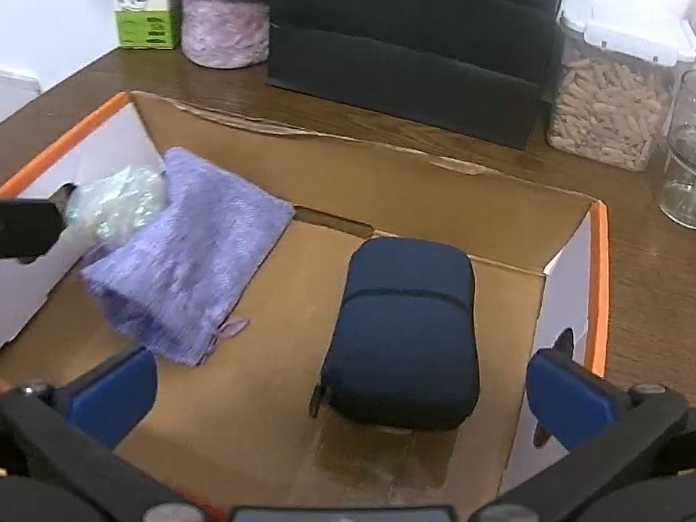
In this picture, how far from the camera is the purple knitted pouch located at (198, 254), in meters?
around 0.317 m
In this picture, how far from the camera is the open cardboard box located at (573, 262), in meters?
around 0.309 m
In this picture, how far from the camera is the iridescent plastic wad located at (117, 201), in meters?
around 0.323 m
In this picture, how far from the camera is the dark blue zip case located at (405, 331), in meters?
around 0.272 m
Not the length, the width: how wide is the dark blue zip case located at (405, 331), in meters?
around 0.071 m
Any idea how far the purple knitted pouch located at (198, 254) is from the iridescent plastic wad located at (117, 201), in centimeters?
around 6.1 cm
